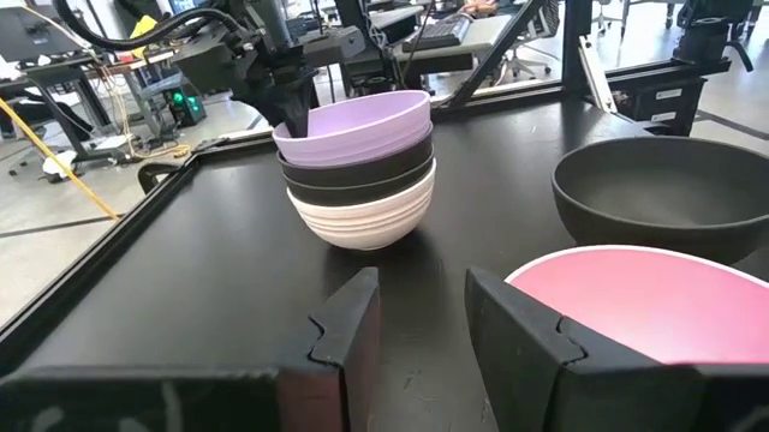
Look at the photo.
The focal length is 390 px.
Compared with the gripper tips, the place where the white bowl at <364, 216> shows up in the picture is higher.
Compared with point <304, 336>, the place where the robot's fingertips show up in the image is higher.
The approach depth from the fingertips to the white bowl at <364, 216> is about 225 millimetres.
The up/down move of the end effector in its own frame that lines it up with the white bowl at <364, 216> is 59 millimetres down.
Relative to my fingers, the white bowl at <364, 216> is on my left.
